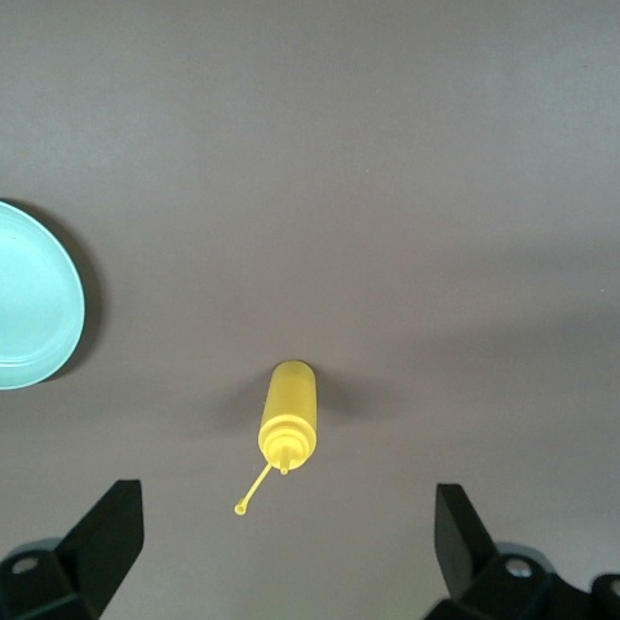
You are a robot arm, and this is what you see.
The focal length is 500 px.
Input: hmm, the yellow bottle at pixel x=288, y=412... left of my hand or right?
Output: From what I can see, left.
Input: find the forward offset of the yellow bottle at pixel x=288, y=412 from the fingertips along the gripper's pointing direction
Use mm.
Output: 246 millimetres from the fingertips.
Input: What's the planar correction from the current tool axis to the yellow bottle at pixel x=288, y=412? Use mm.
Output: You'd move 18 millimetres to the left and 52 millimetres down.
